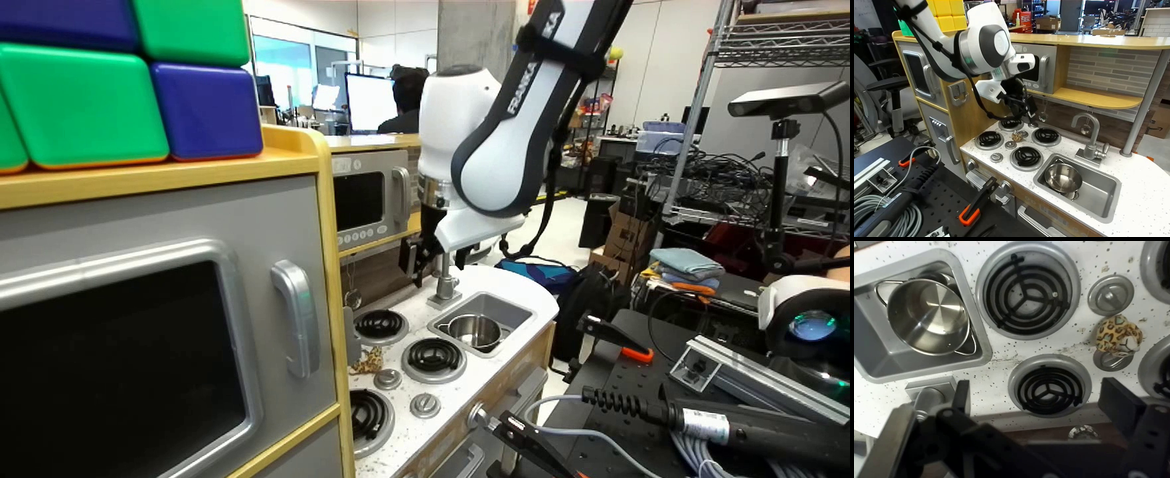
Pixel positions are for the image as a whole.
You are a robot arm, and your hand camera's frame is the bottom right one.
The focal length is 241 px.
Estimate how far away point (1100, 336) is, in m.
0.314
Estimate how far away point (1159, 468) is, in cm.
7.0
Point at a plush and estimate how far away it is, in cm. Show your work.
Pixel: (1117, 336)
Opposite edges: (1111, 355), (1125, 316)
Size in the image = sqrt((1125 - 1111)^2 + (355 - 316)^2) = 41 px
Real size ≈ 5.5 cm
Depth = focal length * real size / size in the image = 241 * 5.5 / 41 = 32.3 cm
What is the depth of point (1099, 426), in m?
0.432
